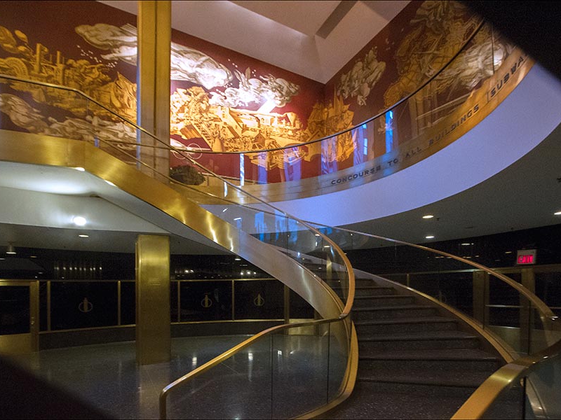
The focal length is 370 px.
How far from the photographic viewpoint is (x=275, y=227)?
6984 mm

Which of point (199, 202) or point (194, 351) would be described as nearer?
point (199, 202)

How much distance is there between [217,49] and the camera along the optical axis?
489 inches

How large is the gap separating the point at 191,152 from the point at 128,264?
358 cm

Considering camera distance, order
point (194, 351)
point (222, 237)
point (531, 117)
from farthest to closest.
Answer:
point (194, 351) > point (222, 237) > point (531, 117)

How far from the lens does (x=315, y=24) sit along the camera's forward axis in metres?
11.4

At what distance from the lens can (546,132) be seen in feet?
13.1

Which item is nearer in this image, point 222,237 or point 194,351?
point 222,237

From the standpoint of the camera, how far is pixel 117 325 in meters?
10.0

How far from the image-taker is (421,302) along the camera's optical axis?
5910mm

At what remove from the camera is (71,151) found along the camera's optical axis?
518 cm

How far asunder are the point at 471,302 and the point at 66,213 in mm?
6552

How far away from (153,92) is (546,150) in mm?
7848

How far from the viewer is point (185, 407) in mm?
3097

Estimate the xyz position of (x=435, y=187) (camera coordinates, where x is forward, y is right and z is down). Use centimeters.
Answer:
(626, 258, -37)

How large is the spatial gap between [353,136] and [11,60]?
8.70m

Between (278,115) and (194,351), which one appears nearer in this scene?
(194,351)

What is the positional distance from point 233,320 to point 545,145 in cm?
922

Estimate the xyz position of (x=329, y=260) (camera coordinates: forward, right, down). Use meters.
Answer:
(6.19, 0.81, 0.83)

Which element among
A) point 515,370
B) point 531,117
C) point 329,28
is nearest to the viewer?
point 515,370

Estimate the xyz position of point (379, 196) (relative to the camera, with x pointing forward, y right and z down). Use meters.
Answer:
(7.54, 1.98, -0.28)

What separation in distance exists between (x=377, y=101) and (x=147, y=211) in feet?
29.9

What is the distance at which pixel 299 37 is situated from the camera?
1254 cm
